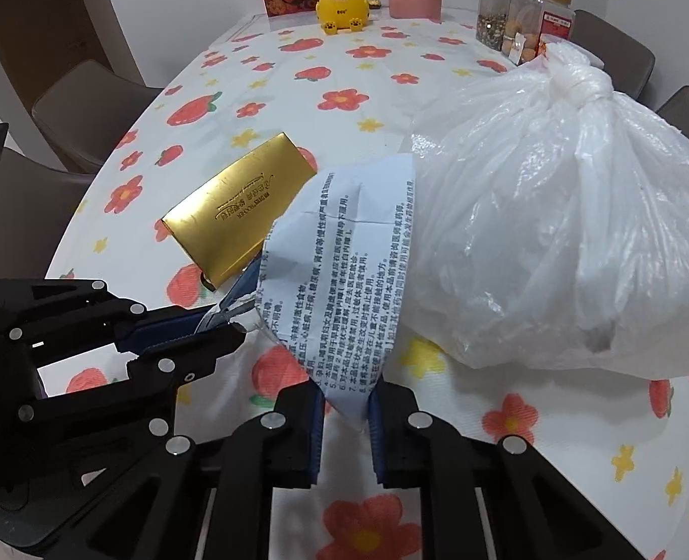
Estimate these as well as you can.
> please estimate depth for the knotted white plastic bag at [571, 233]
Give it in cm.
Close to 6.3 cm.
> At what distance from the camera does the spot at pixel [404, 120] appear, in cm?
Around 26.9 cm.
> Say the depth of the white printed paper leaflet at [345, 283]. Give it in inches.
The camera is 3.7 in from the white printed paper leaflet at [345, 283].
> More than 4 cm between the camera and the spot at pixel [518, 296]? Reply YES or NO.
YES.
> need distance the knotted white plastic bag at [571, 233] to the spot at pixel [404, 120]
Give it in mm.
About 251 mm apart.
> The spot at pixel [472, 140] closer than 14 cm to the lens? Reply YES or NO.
YES.
